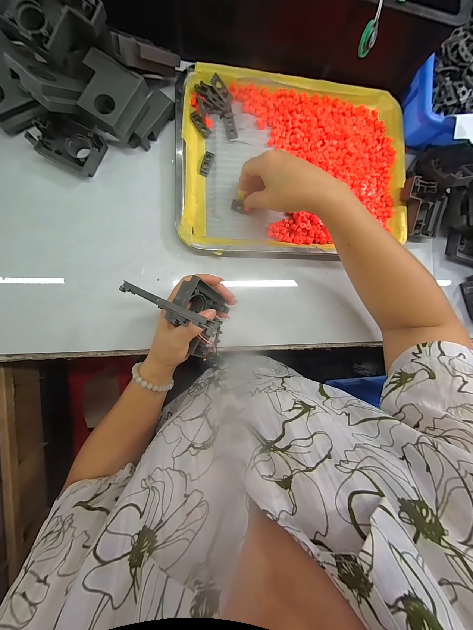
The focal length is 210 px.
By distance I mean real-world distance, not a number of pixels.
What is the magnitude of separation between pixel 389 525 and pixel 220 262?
0.303 meters

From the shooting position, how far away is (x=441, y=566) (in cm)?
12.7

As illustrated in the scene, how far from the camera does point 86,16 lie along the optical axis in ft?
0.767

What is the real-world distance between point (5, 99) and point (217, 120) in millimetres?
260

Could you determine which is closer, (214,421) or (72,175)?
(214,421)

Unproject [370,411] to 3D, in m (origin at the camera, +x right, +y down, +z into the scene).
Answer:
(0.134, 0.097, 0.212)

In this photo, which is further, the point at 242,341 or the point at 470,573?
the point at 242,341

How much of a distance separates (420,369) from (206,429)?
22.7cm

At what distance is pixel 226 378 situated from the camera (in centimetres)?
29.8

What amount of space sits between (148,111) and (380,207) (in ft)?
1.201

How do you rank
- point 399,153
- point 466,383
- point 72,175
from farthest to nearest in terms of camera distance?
point 399,153
point 72,175
point 466,383

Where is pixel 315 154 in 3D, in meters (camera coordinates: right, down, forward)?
(0.116, -0.238, 0.312)

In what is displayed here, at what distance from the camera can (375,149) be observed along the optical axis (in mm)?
334

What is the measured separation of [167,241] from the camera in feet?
0.996

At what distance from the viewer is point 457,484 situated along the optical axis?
0.483 feet

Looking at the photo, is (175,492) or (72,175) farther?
(72,175)

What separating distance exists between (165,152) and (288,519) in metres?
0.440

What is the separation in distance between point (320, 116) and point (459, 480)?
0.447 metres

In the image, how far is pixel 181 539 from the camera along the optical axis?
0.506 ft

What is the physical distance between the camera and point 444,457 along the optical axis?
157 millimetres

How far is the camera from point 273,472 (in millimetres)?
188

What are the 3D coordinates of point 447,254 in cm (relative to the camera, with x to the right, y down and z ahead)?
(36.2, -10.5, 36.3)

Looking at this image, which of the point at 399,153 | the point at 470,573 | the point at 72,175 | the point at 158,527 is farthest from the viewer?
the point at 399,153
